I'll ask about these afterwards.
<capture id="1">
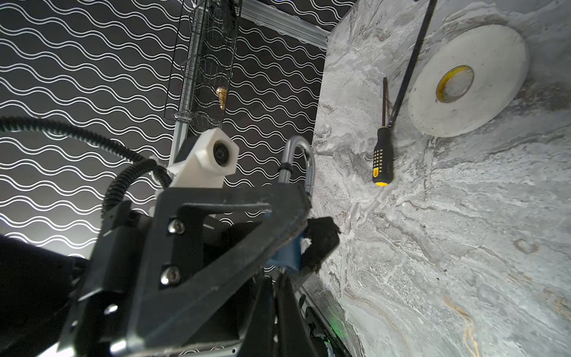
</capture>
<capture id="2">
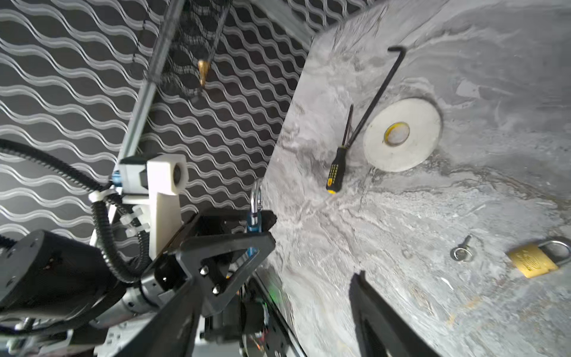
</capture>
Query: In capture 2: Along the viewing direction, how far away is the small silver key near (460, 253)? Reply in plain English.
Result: That's 24.1 cm.
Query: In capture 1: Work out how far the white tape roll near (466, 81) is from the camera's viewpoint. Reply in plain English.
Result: Around 24.1 cm.
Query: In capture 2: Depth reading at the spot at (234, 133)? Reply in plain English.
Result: 66.8 cm.
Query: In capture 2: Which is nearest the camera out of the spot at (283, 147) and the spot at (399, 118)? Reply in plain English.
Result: The spot at (399, 118) is closer.
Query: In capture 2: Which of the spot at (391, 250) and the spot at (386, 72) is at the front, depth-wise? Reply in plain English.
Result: The spot at (391, 250), it seems.
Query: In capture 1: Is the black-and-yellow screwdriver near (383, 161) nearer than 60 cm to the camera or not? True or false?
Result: true
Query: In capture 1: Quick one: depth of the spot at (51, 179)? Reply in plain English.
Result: I'd estimate 48.9 cm.
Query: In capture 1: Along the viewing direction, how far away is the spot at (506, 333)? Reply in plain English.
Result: Roughly 18.2 cm from the viewpoint.
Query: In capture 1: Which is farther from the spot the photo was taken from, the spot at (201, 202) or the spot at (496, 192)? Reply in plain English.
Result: The spot at (496, 192), by depth.
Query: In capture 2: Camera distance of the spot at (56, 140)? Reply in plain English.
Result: The camera is 46.0 cm from the spot at (56, 140).
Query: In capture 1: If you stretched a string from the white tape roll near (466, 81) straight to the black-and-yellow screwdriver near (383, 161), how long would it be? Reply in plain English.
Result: Straight line: 13.0 cm.
